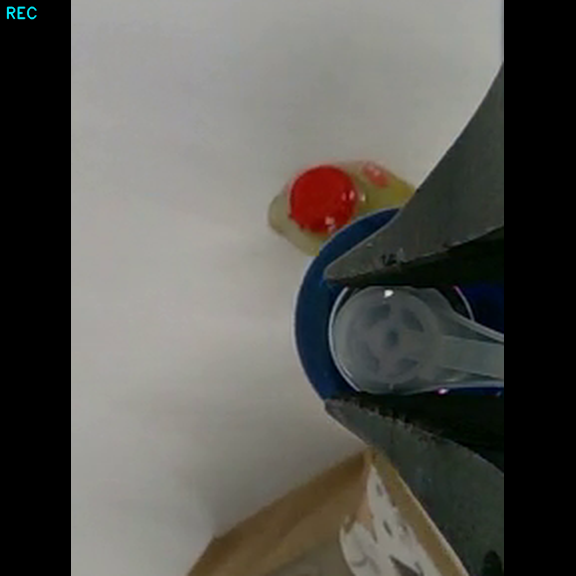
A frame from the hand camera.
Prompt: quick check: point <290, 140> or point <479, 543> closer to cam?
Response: point <479, 543>

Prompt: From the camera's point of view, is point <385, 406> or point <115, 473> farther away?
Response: point <115, 473>

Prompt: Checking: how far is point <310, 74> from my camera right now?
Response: 21.3 inches

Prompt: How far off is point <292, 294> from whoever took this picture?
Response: 21.4 inches

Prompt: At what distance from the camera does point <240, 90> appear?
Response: 21.7 inches

